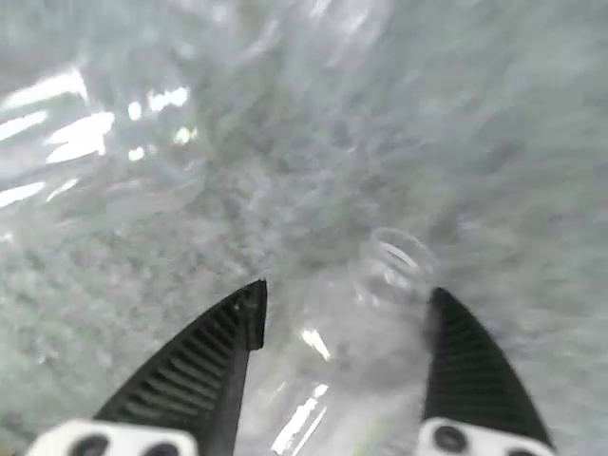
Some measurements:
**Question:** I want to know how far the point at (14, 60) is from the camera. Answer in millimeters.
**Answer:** The point at (14, 60) appears at a camera distance of 113 mm.

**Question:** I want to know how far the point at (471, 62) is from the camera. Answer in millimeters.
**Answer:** The point at (471, 62) appears at a camera distance of 102 mm.

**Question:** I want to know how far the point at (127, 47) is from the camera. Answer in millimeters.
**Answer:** The point at (127, 47) appears at a camera distance of 109 mm.

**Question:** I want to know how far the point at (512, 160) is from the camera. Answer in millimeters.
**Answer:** The point at (512, 160) appears at a camera distance of 112 mm.

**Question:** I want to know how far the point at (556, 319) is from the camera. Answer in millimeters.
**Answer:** The point at (556, 319) appears at a camera distance of 133 mm.

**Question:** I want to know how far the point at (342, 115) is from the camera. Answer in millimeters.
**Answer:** The point at (342, 115) appears at a camera distance of 111 mm.

